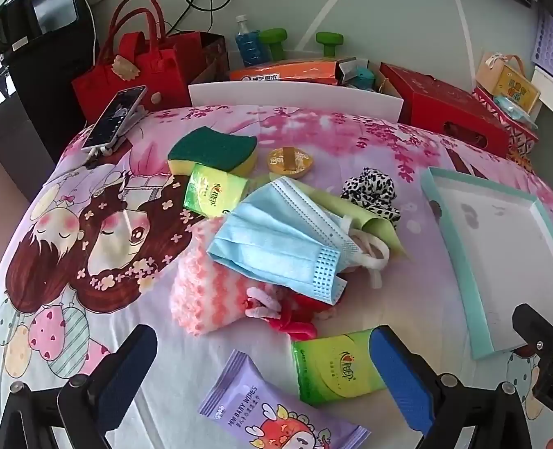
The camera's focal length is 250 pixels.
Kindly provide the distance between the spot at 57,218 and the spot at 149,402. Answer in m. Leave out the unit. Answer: 0.258
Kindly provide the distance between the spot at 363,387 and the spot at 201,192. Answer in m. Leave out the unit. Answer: 0.215
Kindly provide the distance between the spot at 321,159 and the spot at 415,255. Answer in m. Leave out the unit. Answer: 0.165
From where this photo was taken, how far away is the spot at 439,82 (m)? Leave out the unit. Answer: 0.535
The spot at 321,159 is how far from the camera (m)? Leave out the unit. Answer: 0.314
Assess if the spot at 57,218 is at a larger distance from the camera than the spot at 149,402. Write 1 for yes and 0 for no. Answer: 1
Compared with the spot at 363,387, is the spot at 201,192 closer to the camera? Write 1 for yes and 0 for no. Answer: 0
